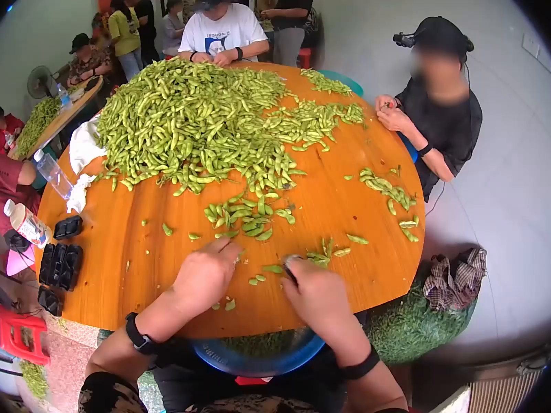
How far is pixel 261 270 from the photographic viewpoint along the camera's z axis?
1.175ft

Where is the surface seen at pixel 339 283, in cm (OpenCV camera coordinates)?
(8.7, 10.4, 26.5)

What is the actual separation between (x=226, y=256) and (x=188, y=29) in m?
1.247

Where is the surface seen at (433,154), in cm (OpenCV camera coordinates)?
(57.7, -18.7, 59.4)

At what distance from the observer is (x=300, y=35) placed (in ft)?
4.588

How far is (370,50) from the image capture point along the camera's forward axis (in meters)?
1.534

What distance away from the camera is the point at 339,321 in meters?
0.236

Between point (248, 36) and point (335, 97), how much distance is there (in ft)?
2.039

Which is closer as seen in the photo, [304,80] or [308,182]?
[308,182]

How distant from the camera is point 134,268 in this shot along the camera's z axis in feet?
1.088

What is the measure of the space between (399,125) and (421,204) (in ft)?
0.957

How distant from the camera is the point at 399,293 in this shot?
1.139 ft

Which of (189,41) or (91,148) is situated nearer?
(91,148)

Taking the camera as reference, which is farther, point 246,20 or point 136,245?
point 246,20

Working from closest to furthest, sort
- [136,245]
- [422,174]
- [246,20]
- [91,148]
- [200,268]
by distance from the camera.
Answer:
[200,268] < [136,245] < [91,148] < [422,174] < [246,20]

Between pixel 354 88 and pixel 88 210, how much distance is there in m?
1.800

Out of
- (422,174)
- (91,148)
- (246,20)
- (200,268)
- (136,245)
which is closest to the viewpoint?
(200,268)

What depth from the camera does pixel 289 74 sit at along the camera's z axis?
32.09 inches

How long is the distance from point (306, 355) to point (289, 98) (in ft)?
2.589

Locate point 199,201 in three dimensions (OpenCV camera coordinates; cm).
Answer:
(-15.9, -1.0, 42.3)

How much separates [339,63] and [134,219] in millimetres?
2397

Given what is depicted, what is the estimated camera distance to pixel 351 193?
18.41 inches

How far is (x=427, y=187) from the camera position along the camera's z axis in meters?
0.746
